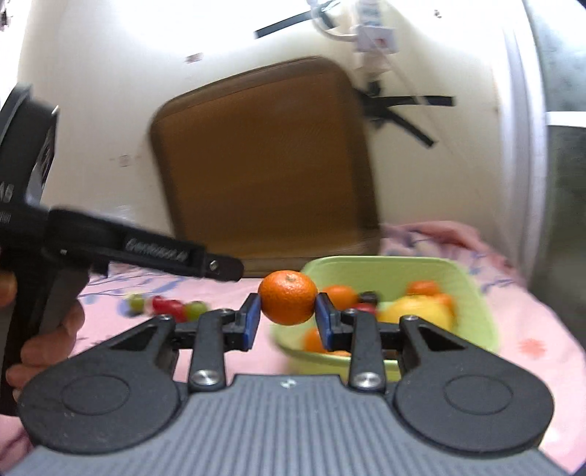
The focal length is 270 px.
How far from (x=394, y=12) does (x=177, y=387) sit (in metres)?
0.56

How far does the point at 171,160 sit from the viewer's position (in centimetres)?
47.3

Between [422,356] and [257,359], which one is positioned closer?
[422,356]

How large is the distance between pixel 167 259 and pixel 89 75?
27.06 inches

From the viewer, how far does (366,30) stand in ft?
0.98

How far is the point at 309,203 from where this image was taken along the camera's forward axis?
442 mm

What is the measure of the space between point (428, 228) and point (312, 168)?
8.64 inches

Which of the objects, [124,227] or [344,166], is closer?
[124,227]

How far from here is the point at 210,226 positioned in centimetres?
49.3

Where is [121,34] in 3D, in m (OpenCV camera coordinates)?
(-0.382, -0.465, 0.412)

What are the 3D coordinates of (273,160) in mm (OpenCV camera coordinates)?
(-21, -122, 434)

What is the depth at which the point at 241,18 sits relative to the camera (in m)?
0.38

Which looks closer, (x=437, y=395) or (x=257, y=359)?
(x=437, y=395)

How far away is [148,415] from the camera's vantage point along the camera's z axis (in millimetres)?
40

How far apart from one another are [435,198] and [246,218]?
33.4 cm

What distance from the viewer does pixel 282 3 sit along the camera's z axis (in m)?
0.36

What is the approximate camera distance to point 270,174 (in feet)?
1.45
